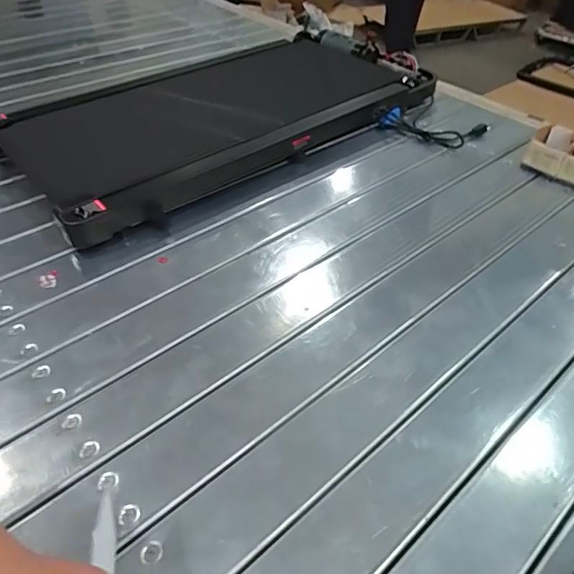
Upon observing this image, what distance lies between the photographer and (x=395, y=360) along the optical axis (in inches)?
26.49

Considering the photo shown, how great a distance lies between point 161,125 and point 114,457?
0.877m

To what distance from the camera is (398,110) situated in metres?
1.276

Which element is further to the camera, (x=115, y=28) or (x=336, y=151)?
(x=115, y=28)

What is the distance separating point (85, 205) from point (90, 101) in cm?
50.5

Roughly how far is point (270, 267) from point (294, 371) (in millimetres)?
231

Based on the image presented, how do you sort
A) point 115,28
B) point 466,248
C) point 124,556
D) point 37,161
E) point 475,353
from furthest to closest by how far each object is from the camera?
point 115,28
point 37,161
point 466,248
point 475,353
point 124,556

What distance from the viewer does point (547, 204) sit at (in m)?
1.003

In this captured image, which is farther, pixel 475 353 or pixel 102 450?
pixel 475 353

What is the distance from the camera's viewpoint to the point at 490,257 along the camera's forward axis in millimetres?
851

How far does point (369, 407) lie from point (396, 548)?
177mm

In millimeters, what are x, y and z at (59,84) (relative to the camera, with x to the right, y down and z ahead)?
(-720, -641, 1522)

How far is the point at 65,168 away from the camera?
3.793 feet

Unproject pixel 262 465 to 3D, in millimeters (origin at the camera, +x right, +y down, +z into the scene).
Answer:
(-29, 215, 554)

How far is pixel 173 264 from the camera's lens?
0.825 metres

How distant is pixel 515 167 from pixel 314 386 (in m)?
0.825

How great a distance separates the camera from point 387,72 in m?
1.471

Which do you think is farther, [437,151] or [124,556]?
[437,151]

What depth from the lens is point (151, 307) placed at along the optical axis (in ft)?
2.476

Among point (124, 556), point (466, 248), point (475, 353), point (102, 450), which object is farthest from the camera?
point (466, 248)

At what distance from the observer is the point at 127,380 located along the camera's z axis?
2.099 feet

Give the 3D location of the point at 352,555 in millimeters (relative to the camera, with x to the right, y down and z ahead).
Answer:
(69, 284, 481)

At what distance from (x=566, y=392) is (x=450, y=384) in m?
0.163
